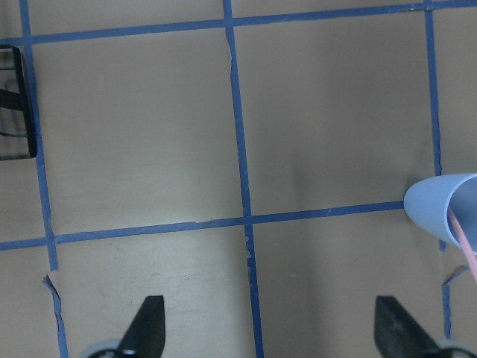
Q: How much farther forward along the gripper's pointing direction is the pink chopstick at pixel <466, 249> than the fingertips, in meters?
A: Roughly 0.175 m ahead of the tips.
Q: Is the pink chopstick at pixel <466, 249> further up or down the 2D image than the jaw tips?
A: The pink chopstick at pixel <466, 249> is further up in the 2D image.
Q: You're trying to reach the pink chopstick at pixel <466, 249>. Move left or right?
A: Going by the photo, right.
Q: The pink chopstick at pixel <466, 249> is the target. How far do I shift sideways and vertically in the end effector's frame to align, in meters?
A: Move 0.209 m right and 0.029 m down.
